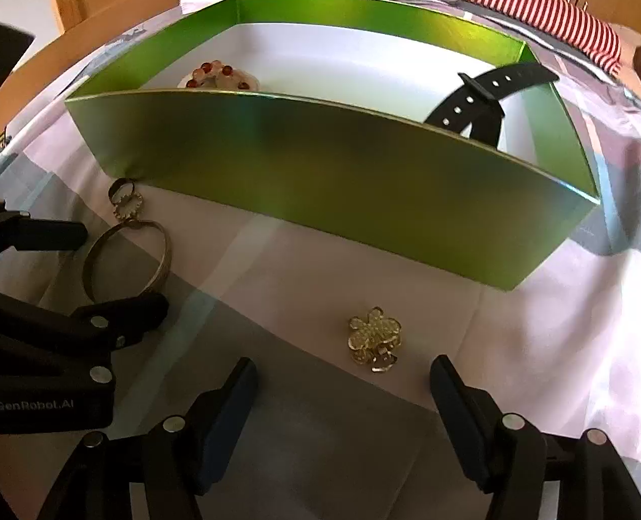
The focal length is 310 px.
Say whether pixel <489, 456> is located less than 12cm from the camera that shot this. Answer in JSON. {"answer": true}
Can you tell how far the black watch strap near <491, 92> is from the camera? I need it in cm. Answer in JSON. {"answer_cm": 9.2}
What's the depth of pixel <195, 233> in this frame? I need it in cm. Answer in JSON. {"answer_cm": 15.4}
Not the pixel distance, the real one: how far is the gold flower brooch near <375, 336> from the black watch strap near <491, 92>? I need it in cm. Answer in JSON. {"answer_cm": 10.6}
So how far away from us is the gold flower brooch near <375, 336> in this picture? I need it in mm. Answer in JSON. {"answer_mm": 117}
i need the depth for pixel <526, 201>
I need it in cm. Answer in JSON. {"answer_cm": 8.8}
